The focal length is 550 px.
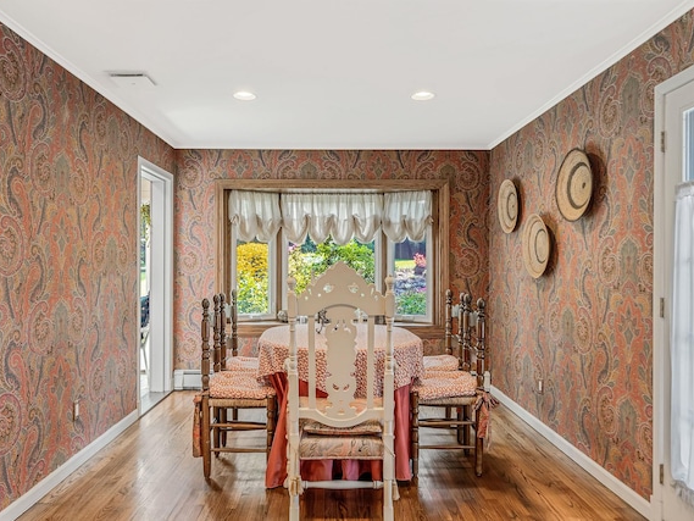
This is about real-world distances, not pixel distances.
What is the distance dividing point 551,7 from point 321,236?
148 inches

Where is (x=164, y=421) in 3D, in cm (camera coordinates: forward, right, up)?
(451, -150, -132)

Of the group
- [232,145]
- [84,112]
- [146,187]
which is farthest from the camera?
[146,187]

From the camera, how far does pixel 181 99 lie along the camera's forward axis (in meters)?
4.02

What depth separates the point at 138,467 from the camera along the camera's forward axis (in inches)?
138

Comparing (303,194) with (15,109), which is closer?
(15,109)

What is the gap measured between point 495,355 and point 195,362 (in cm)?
304

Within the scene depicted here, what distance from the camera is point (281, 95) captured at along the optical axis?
12.8 feet

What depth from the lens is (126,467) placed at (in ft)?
11.5

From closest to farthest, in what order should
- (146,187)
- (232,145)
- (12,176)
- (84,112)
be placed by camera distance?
(12,176), (84,112), (232,145), (146,187)

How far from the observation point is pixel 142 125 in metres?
4.68

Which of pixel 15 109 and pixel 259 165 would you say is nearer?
pixel 15 109

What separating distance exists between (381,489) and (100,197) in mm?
2704

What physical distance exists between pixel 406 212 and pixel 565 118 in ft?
7.57

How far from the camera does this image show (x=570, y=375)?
12.4ft

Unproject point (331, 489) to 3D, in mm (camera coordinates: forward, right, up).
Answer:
(3202, -92, -1325)

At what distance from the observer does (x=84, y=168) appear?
11.9ft

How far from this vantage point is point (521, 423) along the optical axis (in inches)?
179

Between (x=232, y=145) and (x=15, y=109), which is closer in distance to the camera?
(x=15, y=109)

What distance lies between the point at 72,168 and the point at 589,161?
127 inches

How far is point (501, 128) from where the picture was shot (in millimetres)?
4974

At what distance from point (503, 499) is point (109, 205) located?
10.7 feet

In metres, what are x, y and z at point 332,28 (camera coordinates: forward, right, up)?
(2.78, -0.07, 1.16)
